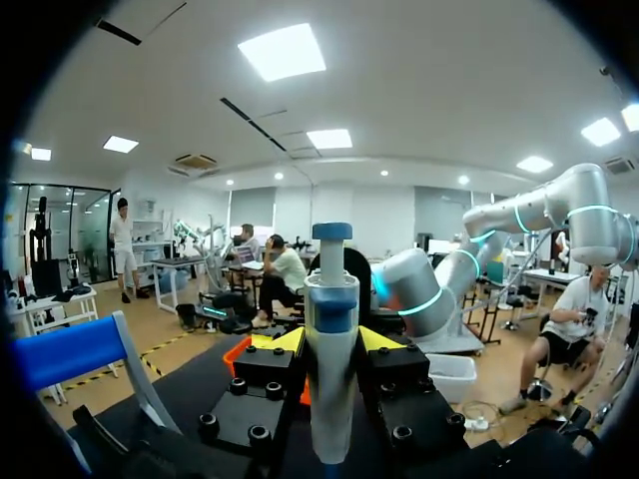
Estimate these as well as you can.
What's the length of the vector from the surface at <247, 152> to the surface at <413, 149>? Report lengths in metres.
2.863 metres
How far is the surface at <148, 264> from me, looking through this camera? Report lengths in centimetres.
285.8 centimetres
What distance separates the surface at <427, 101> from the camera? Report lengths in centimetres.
168.0 centimetres
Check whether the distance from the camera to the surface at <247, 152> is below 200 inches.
Yes
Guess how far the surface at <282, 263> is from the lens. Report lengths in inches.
93.1 inches
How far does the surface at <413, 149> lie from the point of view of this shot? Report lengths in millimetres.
3027 millimetres
